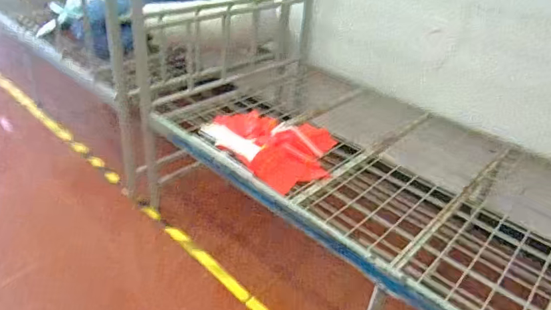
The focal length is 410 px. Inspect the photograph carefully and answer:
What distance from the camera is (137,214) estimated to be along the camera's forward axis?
1745 millimetres

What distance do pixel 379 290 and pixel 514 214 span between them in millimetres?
730

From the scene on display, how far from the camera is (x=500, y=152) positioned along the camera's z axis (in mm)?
1516

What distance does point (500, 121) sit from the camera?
73.46 inches

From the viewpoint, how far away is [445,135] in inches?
64.76

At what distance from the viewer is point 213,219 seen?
1.659m

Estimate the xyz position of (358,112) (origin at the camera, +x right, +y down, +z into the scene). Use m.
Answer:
(0.326, -0.168, 1.634)

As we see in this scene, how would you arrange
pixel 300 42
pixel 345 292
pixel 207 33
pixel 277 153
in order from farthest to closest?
1. pixel 300 42
2. pixel 207 33
3. pixel 345 292
4. pixel 277 153

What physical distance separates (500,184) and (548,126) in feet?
1.460

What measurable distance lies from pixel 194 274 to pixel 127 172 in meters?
0.579

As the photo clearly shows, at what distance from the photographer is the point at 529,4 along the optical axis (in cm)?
148.7

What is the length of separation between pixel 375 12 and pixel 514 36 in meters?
0.551

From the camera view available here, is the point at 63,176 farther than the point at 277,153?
Yes

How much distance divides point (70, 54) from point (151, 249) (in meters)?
0.978

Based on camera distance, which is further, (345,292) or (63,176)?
(63,176)

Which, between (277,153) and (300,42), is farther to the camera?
(300,42)

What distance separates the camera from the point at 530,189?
138.4 centimetres

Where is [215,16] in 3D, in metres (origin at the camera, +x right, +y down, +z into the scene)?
(-0.238, -0.550, 1.631)

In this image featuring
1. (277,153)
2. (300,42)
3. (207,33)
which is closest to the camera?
(277,153)

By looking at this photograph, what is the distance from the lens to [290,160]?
4.148ft

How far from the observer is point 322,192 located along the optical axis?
3.943ft

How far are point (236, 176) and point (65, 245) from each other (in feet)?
2.898

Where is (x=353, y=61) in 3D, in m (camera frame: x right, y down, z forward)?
(0.359, -0.431, 1.901)
